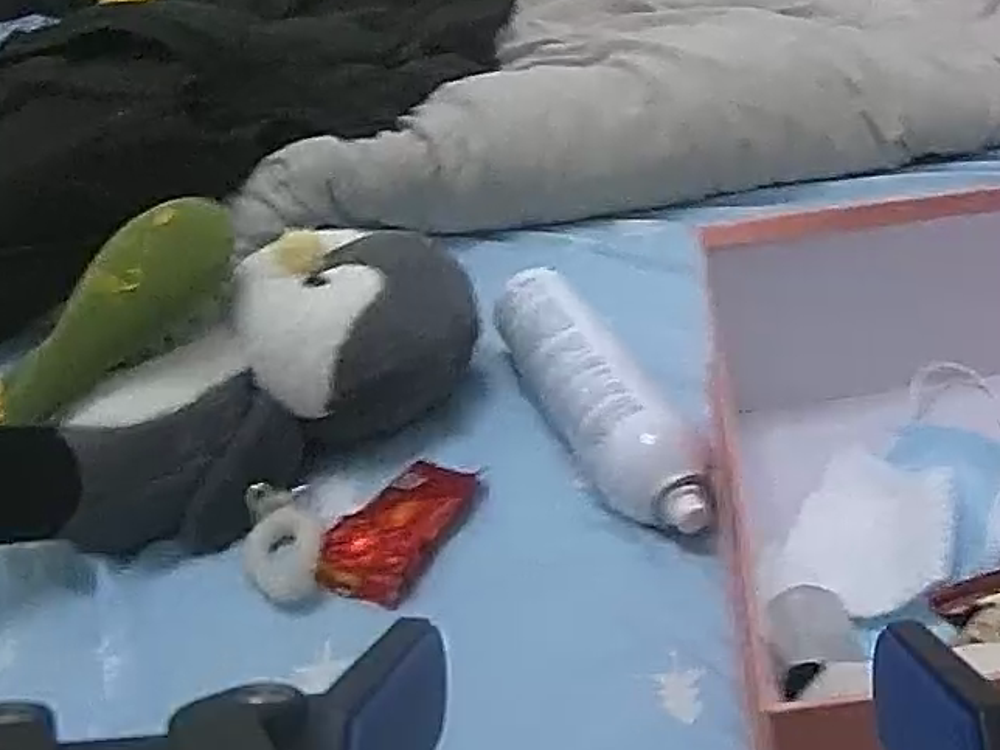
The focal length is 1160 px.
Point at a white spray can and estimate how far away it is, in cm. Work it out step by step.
Pixel: (603, 396)
Endpoints: (563, 443), (648, 376)
Apparent size = √((648 − 563)² + (443 − 376)²) = 108 px
True size ≈ 5.8 cm
Distance = focal length × true size / apparent size = 1160 × 5.8 / 108 = 62.3 cm
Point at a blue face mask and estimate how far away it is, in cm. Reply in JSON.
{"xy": [968, 482], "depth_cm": 53.1}
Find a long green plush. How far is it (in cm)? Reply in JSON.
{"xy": [83, 342], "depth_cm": 56.6}
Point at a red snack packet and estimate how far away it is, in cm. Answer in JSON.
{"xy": [401, 536], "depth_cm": 57.6}
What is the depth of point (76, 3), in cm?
180.2
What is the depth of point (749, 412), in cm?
64.3
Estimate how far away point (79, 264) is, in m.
0.781
